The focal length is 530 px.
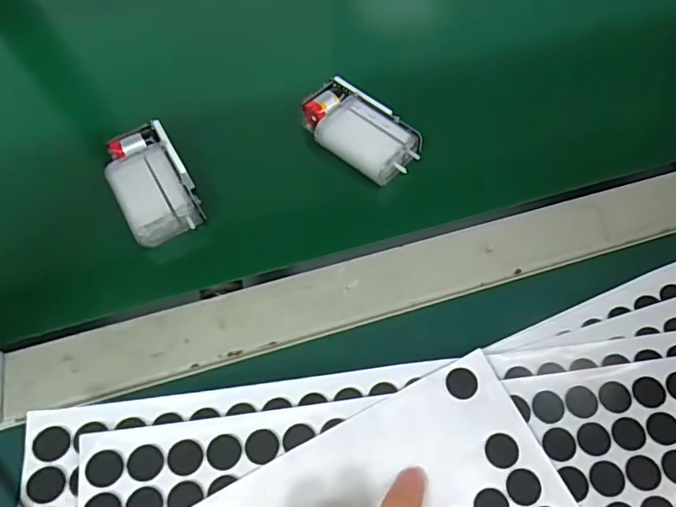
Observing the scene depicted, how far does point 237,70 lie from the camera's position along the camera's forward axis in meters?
0.835

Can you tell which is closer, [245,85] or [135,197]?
[135,197]

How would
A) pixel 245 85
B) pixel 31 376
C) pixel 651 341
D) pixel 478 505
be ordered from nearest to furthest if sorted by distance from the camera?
pixel 478 505, pixel 651 341, pixel 31 376, pixel 245 85

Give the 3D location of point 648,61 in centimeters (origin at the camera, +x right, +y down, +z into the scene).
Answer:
(38.4, -23.8, 63.1)

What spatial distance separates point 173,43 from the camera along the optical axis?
763mm

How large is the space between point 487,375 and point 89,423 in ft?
0.608

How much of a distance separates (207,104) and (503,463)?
735 mm

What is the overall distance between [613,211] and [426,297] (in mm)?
133

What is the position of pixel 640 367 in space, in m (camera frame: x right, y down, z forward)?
(0.148, 0.056, 0.251)

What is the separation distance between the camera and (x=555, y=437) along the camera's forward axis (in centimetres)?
23.7

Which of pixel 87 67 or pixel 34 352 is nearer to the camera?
pixel 34 352

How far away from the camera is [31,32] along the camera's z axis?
614mm

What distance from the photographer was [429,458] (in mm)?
232

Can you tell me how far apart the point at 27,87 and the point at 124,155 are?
385 millimetres

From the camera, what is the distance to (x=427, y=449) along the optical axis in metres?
0.234

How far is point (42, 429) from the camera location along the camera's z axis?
0.811 ft

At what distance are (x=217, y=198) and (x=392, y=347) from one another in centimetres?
64.4

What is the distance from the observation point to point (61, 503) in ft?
0.766

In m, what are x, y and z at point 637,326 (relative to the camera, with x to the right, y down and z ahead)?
(0.156, 0.038, 0.266)

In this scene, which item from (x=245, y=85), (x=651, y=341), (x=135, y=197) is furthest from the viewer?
(x=245, y=85)

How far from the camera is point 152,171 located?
1.069 feet

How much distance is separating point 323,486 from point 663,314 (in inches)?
7.64

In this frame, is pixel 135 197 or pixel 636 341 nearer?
pixel 636 341
